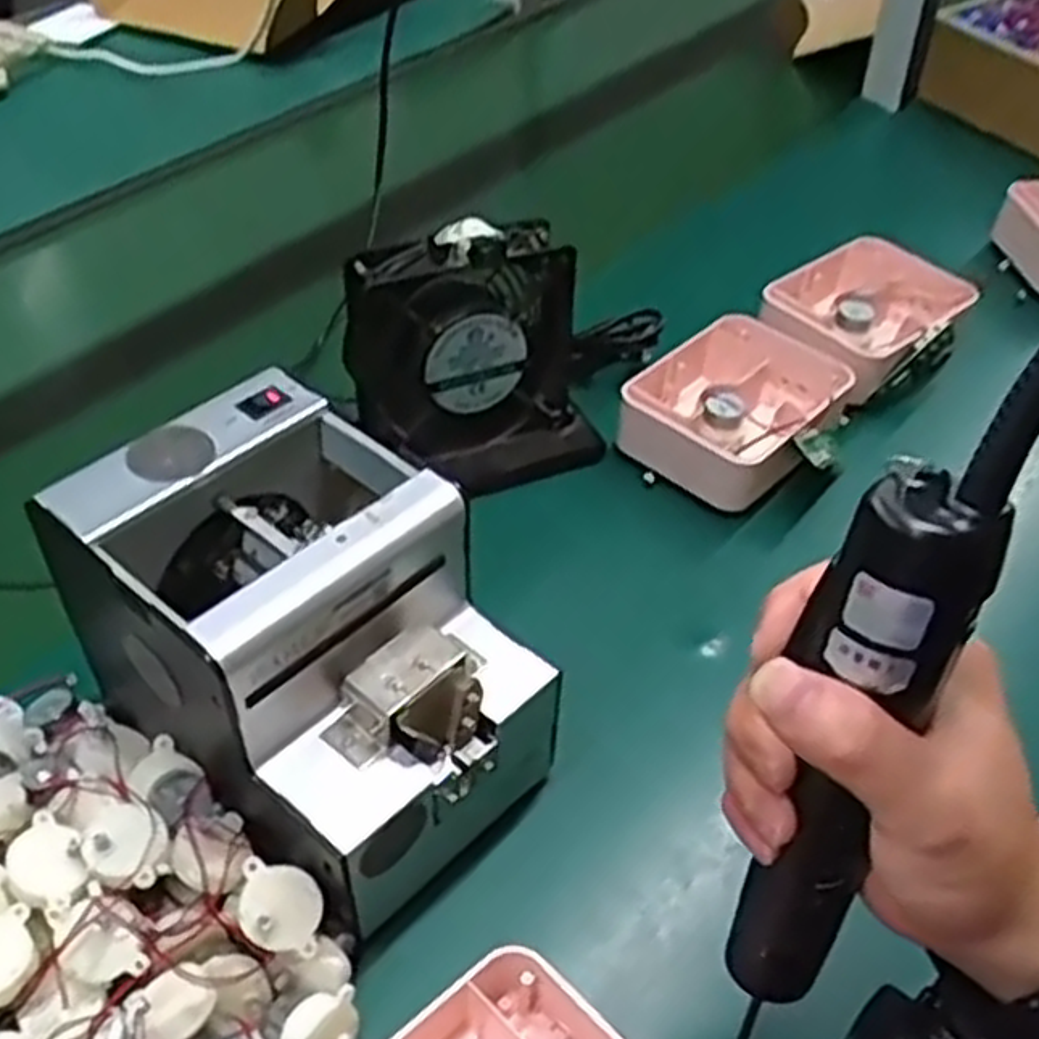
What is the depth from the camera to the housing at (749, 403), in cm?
67.0
